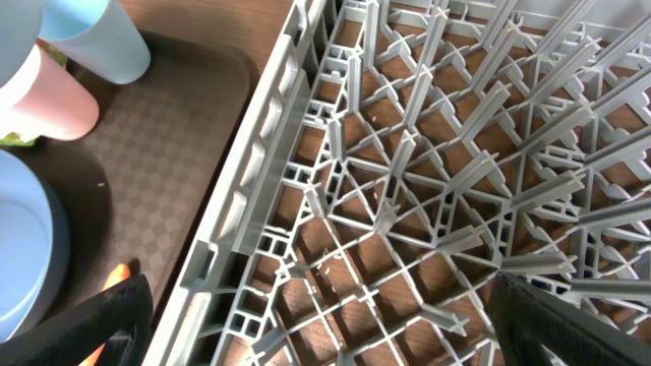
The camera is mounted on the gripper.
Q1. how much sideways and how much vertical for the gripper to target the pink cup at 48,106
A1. Left 9.4 inches, up 0.5 inches.

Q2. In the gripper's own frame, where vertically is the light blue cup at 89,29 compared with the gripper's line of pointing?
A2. Up 2.9 inches.

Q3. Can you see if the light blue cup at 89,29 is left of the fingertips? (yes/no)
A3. Yes.

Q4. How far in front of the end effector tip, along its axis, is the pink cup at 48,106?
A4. 8.3 inches.

